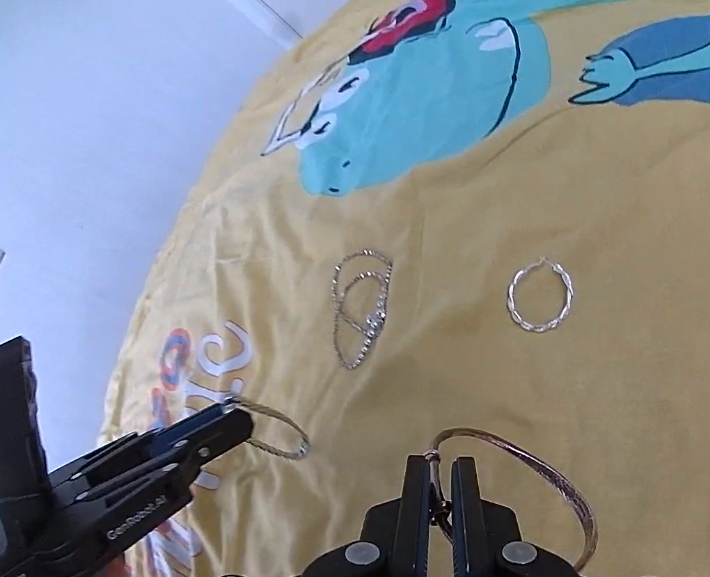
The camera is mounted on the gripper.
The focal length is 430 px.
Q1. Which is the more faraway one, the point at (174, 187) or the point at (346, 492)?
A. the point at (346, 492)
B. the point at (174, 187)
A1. B

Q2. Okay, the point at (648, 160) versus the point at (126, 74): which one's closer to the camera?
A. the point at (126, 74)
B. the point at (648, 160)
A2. B

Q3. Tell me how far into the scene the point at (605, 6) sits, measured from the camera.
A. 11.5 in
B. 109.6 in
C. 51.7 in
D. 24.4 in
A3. A

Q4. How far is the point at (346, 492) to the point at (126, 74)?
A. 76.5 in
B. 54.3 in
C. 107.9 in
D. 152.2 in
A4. A

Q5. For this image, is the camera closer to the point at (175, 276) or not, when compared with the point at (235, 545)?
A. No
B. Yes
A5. A

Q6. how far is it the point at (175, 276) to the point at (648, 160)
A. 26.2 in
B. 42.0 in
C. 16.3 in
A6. A

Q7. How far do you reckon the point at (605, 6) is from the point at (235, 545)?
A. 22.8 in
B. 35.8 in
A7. A

